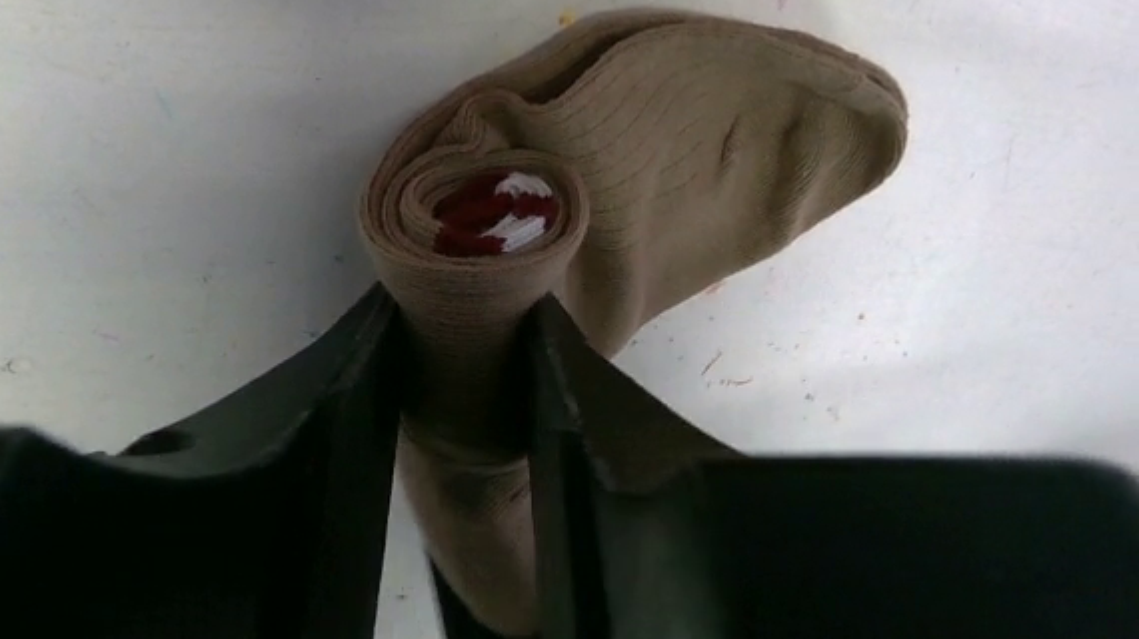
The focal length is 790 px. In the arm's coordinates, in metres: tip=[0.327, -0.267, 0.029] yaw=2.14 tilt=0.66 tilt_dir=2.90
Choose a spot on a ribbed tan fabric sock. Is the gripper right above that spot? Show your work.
Ribbed tan fabric sock: at (688, 138)
Going straight down, the gripper lands at: (465, 301)
Gap right in the picture ≈ 0.052 m
Gap up in the picture ≈ 0.024 m
Picture right, in the arm's axes = (cos(yaw), sin(yaw)) = (cos(2.14), sin(2.14)) = (-0.539, 0.842)
Picture up, in the arm's axes = (-sin(yaw), cos(yaw)) = (-0.842, -0.539)
Move = gap right × picture right + gap up × picture up = 0.052 × (-0.539, 0.842) + 0.024 × (-0.842, -0.539) = (-0.048, 0.031) m
Goal = tip + move = (0.327, -0.267) + (-0.048, 0.031) = (0.279, -0.236) m
Distance to move = √((-0.048)² + 0.031²) = 0.057 m
Lined up (within 0.02 m)? 0.057 ≥ 0.02, so no
